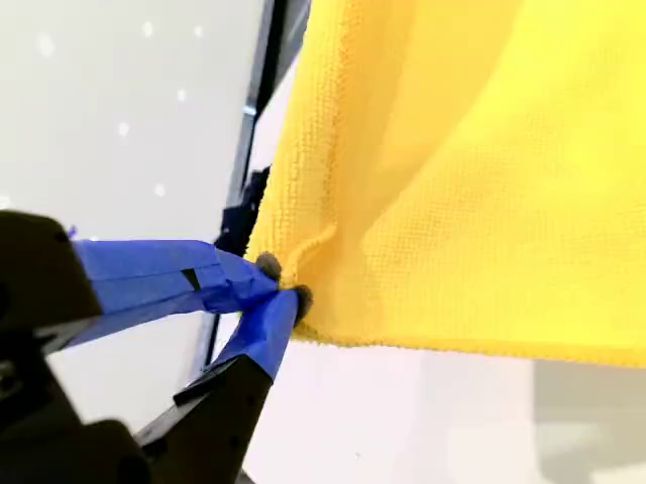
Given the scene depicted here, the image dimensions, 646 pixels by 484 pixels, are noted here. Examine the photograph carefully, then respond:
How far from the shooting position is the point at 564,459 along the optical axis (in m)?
0.20

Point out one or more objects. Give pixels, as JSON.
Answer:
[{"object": "towel", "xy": [475, 171]}]
